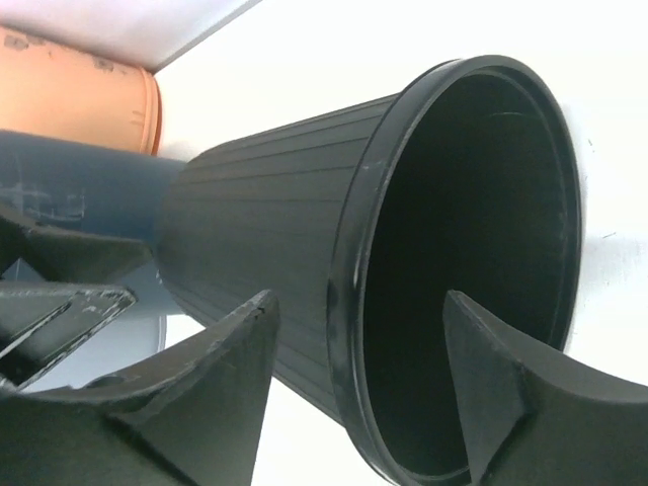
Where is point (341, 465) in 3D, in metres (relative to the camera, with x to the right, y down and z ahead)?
(0.019, 0.239, 0.463)

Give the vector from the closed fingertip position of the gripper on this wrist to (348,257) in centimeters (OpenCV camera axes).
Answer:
(-0.3, -1.4, -0.2)

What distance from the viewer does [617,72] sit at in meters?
0.305

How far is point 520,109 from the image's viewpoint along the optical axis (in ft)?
0.751

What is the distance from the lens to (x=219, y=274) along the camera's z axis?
26.5 cm

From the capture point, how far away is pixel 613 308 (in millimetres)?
301

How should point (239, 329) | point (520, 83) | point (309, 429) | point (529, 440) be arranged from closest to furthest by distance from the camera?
1. point (529, 440)
2. point (239, 329)
3. point (520, 83)
4. point (309, 429)

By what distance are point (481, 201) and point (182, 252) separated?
0.211 meters

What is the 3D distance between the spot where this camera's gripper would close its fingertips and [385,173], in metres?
0.044

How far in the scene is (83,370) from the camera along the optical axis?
2.152 feet

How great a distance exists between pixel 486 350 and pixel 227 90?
0.618 meters

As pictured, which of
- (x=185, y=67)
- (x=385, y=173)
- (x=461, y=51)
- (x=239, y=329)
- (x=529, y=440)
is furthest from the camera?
(x=185, y=67)

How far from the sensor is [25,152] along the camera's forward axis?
1.538 ft

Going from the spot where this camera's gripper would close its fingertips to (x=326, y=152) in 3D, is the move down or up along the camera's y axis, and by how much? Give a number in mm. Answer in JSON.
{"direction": "up", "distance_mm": 60}

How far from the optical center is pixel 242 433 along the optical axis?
0.105m

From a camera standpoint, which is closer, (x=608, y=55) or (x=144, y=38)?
(x=608, y=55)

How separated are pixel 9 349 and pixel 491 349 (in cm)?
27.5

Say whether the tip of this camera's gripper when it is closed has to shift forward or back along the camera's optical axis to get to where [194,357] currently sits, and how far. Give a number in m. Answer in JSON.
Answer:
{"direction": "back", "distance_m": 0.061}

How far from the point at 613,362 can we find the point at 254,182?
28.4 cm

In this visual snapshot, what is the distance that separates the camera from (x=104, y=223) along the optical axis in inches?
19.93

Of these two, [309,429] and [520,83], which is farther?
[309,429]

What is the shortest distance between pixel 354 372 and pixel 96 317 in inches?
7.64

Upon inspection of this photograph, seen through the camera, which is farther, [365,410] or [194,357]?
[365,410]

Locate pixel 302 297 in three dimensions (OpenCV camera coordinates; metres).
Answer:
(-0.009, 0.024, 0.191)

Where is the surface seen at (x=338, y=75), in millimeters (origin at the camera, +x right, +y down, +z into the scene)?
(17, -190, 493)

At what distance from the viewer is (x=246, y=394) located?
108 mm

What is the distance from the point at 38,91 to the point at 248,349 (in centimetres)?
74.7
